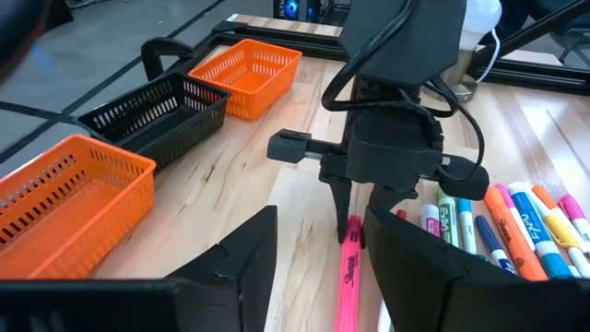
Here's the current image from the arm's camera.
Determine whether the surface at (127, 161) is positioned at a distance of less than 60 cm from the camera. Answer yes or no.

yes

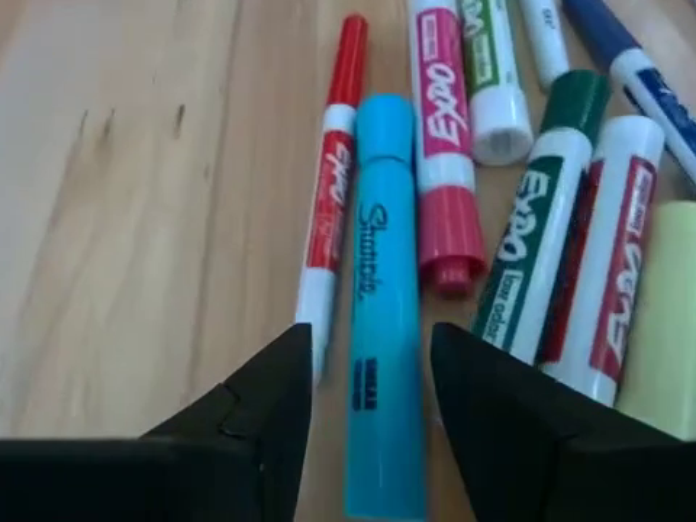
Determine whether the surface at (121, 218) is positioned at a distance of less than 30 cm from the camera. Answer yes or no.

yes

